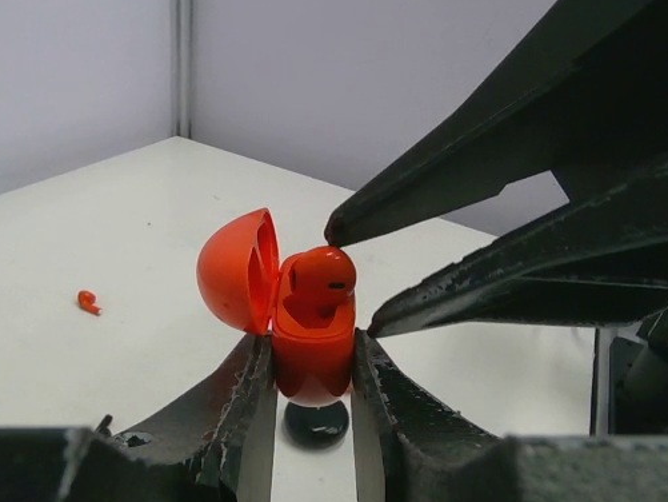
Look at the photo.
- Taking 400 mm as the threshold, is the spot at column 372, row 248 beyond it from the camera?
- Yes
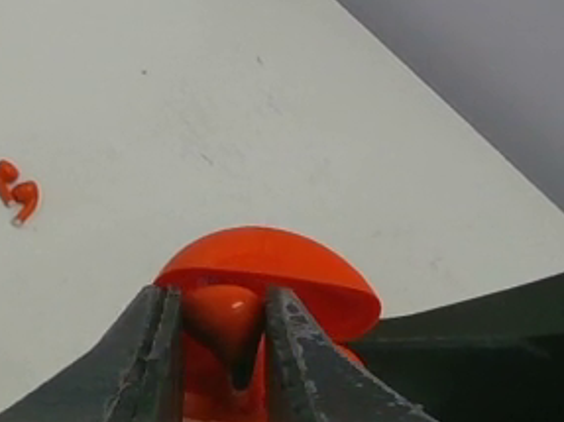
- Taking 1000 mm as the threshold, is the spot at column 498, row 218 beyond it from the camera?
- No
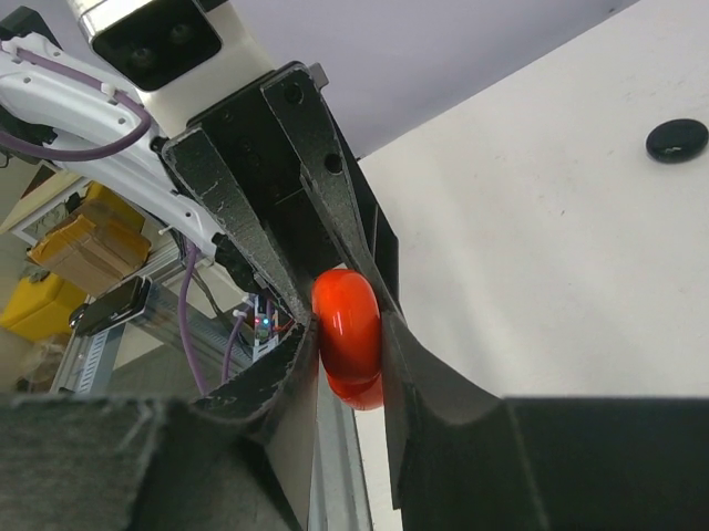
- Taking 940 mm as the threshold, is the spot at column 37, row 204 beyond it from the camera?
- Yes
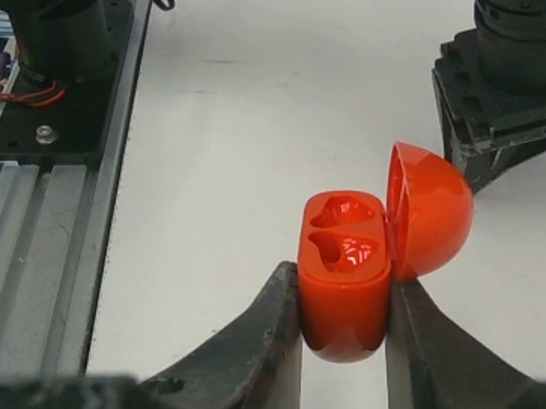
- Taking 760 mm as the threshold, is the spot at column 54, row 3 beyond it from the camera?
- No
